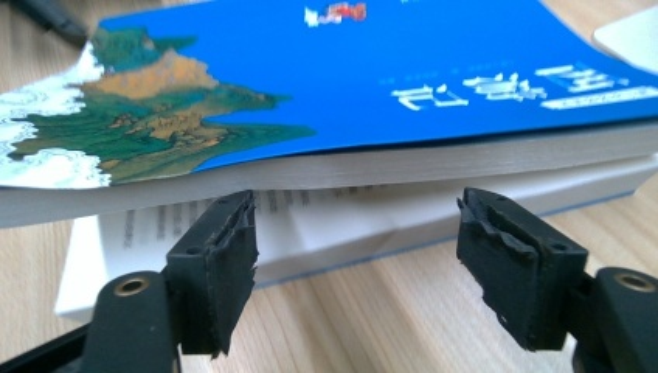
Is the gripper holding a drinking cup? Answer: No, there is no drinking cup in the gripper.
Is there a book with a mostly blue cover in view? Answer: Yes, a book with a mostly blue cover is in view.
camera to the page block seen at <349, 193> distance pls
Answer in a sentence. Answer: Along the camera's viewing axis, the page block seen at <349, 193> is 137 mm out.
Which has the larger depth value, the spot at pixel <326, 193> or the spot at pixel <508, 210>? Answer in a sentence. Answer: Out of the spot at pixel <326, 193> and the spot at pixel <508, 210>, the one further from the camera is the spot at pixel <326, 193>.
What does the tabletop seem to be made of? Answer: Light-colored wood or wood-look laminate.
